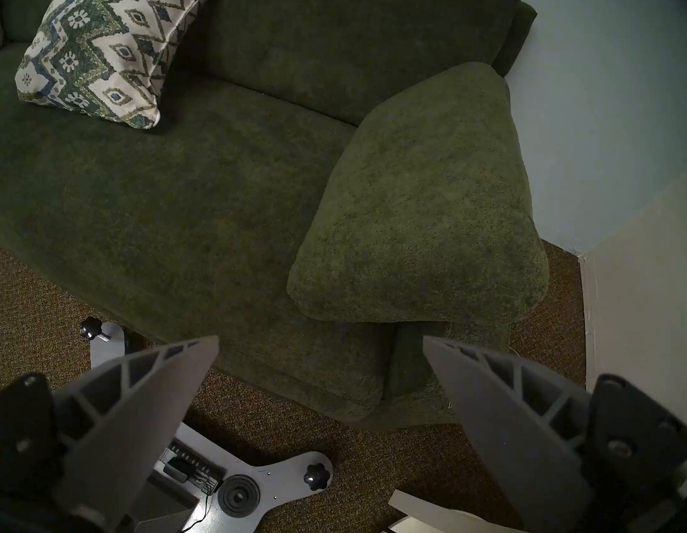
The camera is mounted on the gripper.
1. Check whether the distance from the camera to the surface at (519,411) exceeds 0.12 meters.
no
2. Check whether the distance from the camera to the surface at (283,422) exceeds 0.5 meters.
yes
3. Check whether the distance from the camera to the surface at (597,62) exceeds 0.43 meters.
yes
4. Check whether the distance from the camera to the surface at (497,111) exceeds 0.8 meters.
no
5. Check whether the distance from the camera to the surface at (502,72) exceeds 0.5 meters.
yes
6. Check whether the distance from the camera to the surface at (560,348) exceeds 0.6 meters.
yes
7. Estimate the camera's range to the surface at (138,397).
around 0.067 meters
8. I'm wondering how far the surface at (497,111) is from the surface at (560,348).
around 1.133 meters
